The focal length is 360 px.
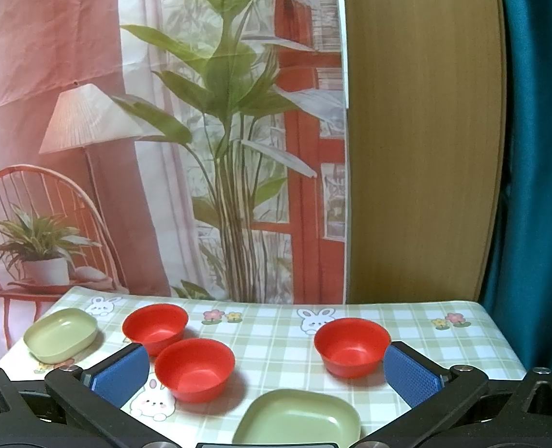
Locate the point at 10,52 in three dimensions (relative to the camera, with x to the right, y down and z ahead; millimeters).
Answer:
(-555, -385, 556)

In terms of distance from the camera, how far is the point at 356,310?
2.263 feet

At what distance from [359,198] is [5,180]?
2.589 feet

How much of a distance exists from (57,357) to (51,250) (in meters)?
0.330

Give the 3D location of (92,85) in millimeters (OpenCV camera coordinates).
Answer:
(-345, -274, 597)

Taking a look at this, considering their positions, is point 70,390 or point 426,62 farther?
point 426,62

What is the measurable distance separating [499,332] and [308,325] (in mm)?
380

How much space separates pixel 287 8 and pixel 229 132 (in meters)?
0.251

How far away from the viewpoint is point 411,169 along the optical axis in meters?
0.658

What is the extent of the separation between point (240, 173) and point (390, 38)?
0.379m

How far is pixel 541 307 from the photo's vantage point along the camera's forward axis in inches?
21.07

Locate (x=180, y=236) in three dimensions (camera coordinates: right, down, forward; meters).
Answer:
(-0.199, 0.024, 0.739)

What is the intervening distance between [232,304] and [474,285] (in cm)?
52.9

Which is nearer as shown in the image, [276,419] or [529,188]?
[276,419]

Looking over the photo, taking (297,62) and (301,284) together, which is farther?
(301,284)

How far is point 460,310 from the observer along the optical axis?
0.658m

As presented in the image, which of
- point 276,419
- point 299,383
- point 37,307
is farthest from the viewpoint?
point 37,307

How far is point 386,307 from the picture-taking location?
69.5 centimetres

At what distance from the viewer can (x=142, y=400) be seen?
0.460 metres

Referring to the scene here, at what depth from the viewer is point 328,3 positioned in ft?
1.775

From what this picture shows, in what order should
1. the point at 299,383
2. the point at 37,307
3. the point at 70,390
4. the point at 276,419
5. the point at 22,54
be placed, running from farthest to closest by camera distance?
the point at 37,307
the point at 22,54
the point at 299,383
the point at 276,419
the point at 70,390

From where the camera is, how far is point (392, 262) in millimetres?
741

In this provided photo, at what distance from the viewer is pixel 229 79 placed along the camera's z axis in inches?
23.69
